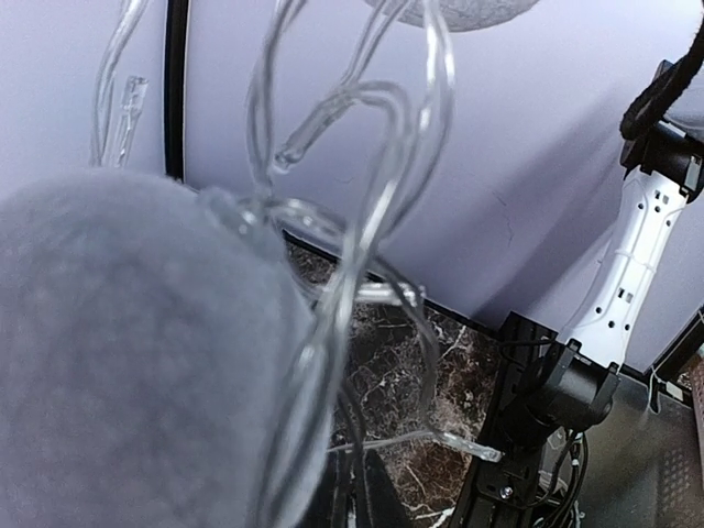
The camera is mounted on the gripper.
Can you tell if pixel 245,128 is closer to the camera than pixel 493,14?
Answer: no
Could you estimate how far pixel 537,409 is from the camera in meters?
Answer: 0.314 meters
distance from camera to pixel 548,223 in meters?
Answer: 0.467 meters
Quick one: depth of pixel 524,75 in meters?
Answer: 0.390 meters
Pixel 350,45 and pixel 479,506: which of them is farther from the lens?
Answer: pixel 350,45
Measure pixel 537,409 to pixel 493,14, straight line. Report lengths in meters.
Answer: 0.448 meters
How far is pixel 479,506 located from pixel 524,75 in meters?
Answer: 0.492 meters
